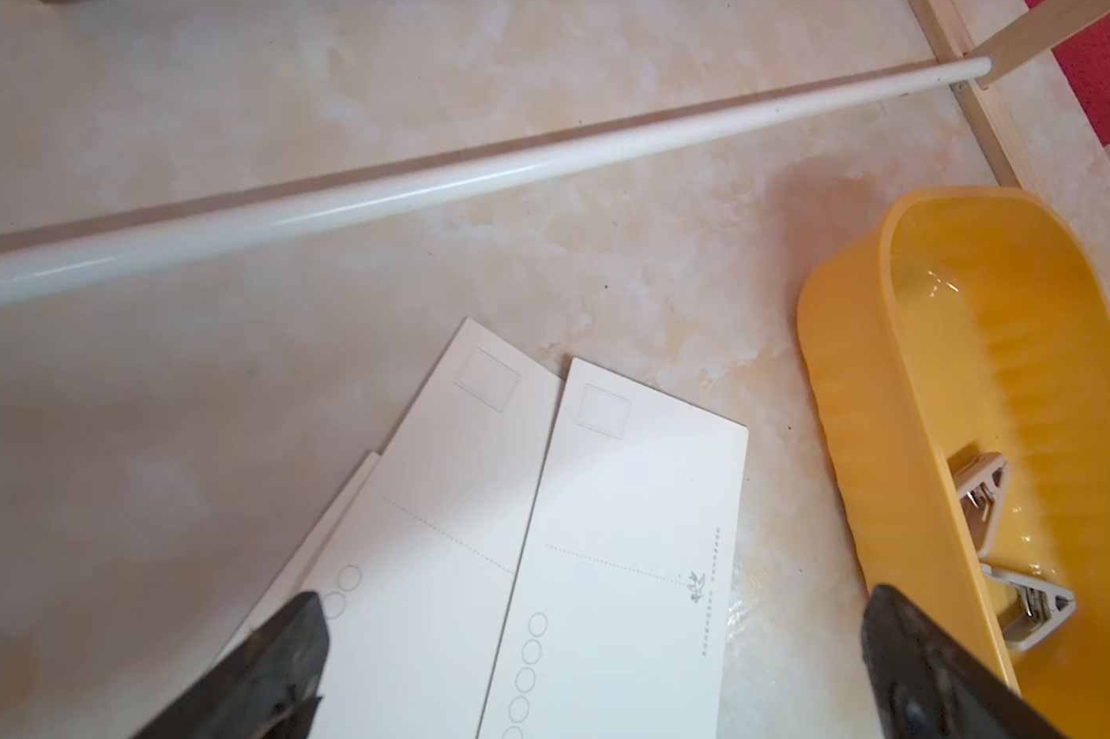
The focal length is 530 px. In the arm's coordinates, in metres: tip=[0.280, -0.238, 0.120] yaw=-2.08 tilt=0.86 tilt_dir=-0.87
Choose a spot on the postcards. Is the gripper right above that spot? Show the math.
Postcards: at (579, 546)
Spot straight below the gripper: (475, 558)
Gap right in the image: about 0.040 m
Gap up in the image: about 0.003 m
Image right, in the arm's axes = (cos(yaw), sin(yaw)) = (cos(-2.08), sin(-2.08)) = (-0.487, -0.873)
Image up, in the arm's axes = (-sin(yaw), cos(yaw)) = (0.873, -0.487)
Move = gap right * image right + gap up * image up = 0.040 * (-0.487, -0.873) + 0.003 * (0.873, -0.487) = (-0.017, -0.036) m
Goal = tip + move = (0.280, -0.238) + (-0.017, -0.036) = (0.263, -0.274) m
Length of the move = sqrt((-0.017)^2 + (-0.036)^2) = 0.040 m
Lined up (within 0.02 m)? 0.040 >= 0.02, so no
